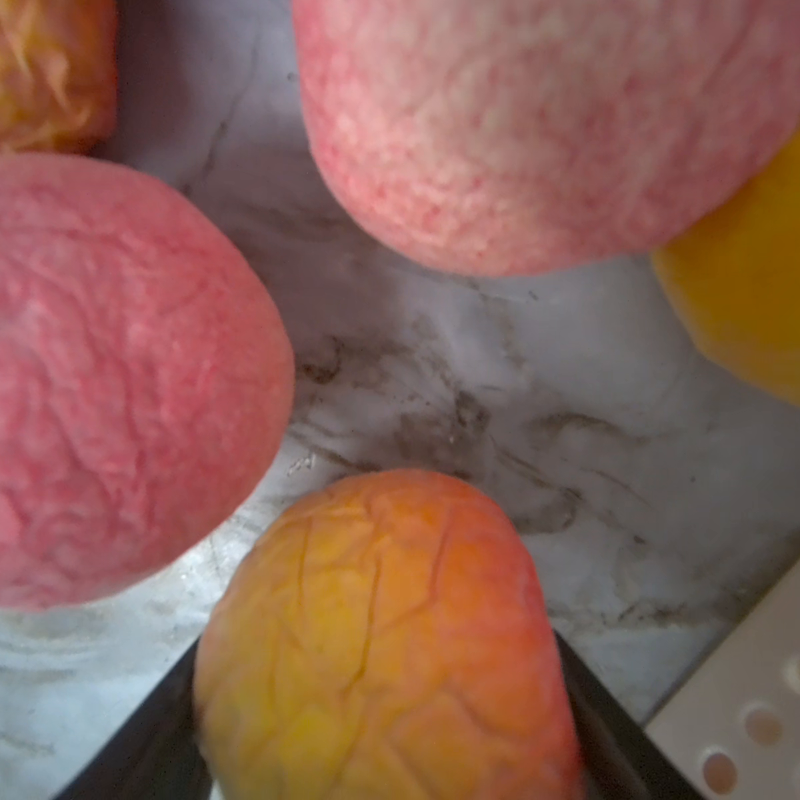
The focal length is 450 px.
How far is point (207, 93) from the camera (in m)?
0.101
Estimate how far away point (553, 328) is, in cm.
11.3
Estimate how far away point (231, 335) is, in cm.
6.4
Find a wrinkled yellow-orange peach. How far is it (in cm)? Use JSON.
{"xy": [378, 671], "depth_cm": 6.1}
